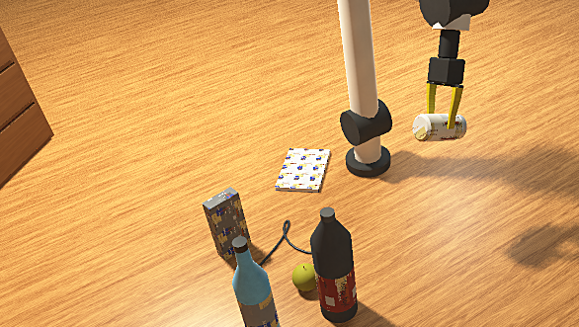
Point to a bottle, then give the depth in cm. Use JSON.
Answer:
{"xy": [334, 268], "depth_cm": 113.1}

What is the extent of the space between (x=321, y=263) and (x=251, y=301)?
16.6cm

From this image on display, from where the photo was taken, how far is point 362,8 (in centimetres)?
138.5

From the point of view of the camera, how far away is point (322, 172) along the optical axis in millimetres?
1677

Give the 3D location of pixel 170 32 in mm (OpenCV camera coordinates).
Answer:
(-582, -644, 2741)

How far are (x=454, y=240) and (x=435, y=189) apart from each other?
21.2cm

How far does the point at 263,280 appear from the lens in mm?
1125

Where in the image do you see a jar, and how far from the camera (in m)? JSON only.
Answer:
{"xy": [438, 127], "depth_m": 1.229}

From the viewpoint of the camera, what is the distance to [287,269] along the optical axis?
4.597 feet

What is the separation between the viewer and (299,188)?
163.1 centimetres

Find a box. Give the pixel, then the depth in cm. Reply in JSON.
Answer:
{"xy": [225, 220], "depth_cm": 139.5}

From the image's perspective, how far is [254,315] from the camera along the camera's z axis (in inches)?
45.55

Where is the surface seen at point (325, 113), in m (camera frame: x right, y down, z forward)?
(0.131, -0.182, 1.971)

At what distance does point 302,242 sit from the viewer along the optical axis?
4.820 ft

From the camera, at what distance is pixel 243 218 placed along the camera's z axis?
1.432 meters

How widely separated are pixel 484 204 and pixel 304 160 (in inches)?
22.41

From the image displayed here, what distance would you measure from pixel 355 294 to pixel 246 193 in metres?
0.565
